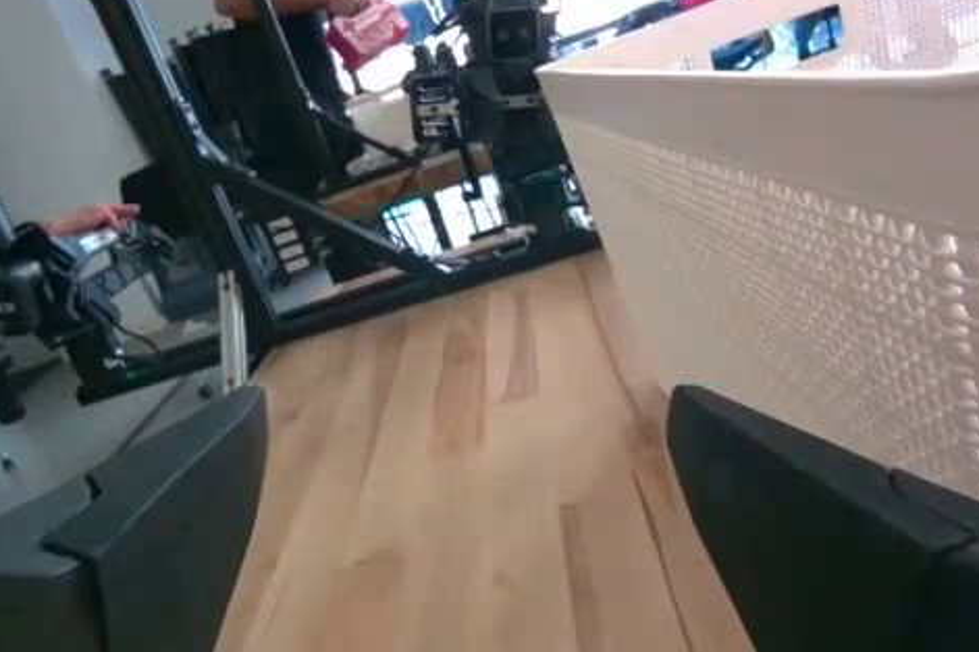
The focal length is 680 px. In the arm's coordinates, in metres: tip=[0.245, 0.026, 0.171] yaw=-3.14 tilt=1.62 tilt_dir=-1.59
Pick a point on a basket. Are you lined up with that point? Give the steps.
Basket: at (838, 200)
Where the gripper would land if lowered straight down: below the image
Error right in the image ≈ 0.076 m
Error up in the image ≈ 0.032 m
Image right, in the arm's axes = (cos(yaw), sin(yaw)) = (cos(-3.14), sin(-3.14)) = (-1.000, -0.002)
Image up, in the arm's axes = (-sin(yaw), cos(yaw)) = (0.002, -1.000)
Move = error right × image right + error up × image up = 0.076 × (-1.000, -0.002) + 0.032 × (0.002, -1.000) = (-0.076, -0.032) m
Goal = tip + move = (0.245, 0.026) + (-0.076, -0.032) = (0.169, -0.006) m
Length of the move = √((-0.076)² + (-0.032)²) = 0.082 m
Lined up (within 0.02 m)? 0.082 ≥ 0.02, so no
